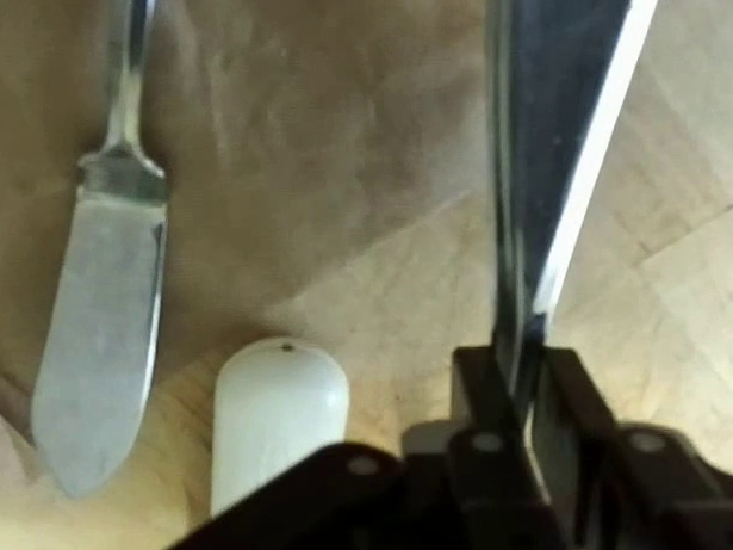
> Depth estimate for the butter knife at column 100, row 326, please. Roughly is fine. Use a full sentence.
In camera coordinates, the butter knife at column 100, row 326 has a depth of 178 millimetres.
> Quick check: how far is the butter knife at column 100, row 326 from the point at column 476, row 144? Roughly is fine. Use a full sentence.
The butter knife at column 100, row 326 and the point at column 476, row 144 are 83 millimetres apart.
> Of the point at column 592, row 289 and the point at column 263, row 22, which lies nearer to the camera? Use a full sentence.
In the comparison between the point at column 592, row 289 and the point at column 263, row 22, the closer to the camera is the point at column 263, row 22.
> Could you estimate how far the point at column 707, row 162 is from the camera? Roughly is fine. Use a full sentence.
The camera is separated from the point at column 707, row 162 by 170 millimetres.
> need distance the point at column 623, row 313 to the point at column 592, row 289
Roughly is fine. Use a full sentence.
The Euclidean distance from the point at column 623, row 313 to the point at column 592, row 289 measures 10 millimetres.
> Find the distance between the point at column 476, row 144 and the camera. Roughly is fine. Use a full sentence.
The depth of the point at column 476, row 144 is 165 millimetres.
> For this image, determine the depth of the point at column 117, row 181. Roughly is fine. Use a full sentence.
The point at column 117, row 181 appears at a camera distance of 163 millimetres.
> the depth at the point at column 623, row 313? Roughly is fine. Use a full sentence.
From the lens, the point at column 623, row 313 is about 191 millimetres away.
